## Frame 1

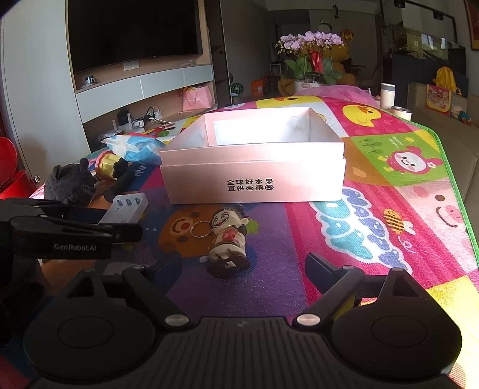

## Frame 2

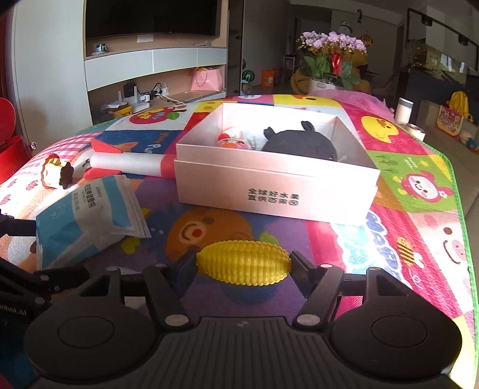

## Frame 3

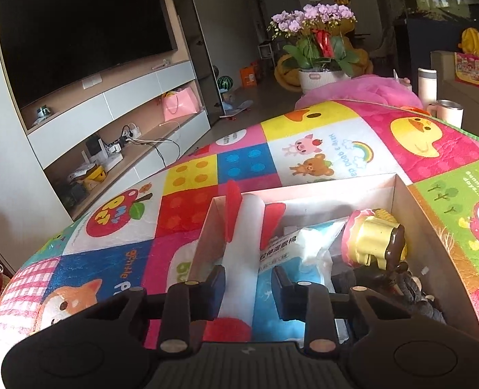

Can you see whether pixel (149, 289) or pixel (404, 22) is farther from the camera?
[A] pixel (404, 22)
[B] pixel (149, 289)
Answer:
[A] pixel (404, 22)
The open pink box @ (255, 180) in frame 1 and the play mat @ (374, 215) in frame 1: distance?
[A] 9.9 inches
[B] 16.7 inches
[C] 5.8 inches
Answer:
[C] 5.8 inches
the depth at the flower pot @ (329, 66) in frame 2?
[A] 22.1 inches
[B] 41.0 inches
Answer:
[B] 41.0 inches
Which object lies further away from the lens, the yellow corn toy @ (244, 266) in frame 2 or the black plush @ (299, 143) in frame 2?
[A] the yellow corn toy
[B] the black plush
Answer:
[B] the black plush
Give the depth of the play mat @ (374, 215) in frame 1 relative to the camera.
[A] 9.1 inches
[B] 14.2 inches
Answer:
[A] 9.1 inches
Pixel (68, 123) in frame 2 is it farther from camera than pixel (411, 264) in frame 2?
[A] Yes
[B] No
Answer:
[A] Yes
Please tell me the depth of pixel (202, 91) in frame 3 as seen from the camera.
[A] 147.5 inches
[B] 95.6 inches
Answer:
[B] 95.6 inches
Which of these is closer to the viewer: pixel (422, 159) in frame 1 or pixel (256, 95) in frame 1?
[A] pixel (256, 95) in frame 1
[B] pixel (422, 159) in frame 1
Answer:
[B] pixel (422, 159) in frame 1
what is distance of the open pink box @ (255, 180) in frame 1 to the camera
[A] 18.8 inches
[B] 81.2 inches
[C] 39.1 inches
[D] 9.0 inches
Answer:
[D] 9.0 inches
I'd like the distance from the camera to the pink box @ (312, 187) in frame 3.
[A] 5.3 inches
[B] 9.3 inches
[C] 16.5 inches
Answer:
[B] 9.3 inches
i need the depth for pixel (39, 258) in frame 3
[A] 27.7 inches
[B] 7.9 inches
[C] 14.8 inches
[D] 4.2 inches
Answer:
[C] 14.8 inches
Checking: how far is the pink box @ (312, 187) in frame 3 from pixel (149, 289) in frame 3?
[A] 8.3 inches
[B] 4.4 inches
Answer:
[A] 8.3 inches
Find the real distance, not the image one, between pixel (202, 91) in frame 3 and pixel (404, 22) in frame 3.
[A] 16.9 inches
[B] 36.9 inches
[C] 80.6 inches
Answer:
[C] 80.6 inches
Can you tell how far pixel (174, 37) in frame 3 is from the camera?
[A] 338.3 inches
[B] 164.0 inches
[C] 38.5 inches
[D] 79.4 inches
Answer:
[D] 79.4 inches
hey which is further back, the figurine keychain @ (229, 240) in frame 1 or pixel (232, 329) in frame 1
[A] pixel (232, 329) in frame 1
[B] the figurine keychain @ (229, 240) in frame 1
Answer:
[B] the figurine keychain @ (229, 240) in frame 1
